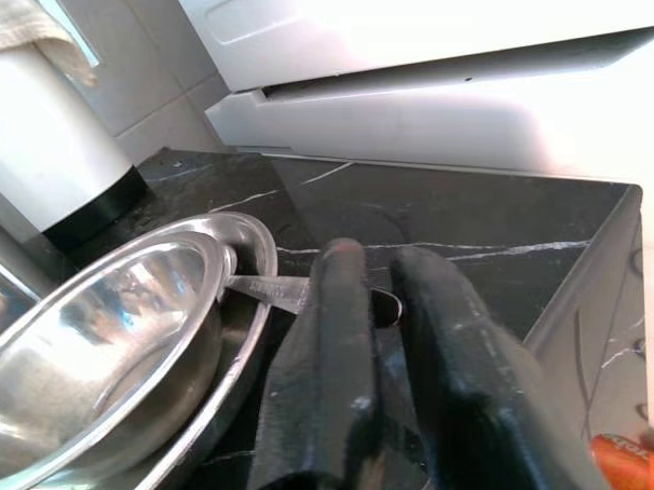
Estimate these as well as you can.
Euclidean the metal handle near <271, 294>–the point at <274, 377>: 90 millimetres
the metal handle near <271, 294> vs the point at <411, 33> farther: The point at <411, 33>
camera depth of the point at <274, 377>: 61 millimetres
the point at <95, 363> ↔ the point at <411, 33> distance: 259 millimetres
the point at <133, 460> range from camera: 144 millimetres
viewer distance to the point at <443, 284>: 77 millimetres
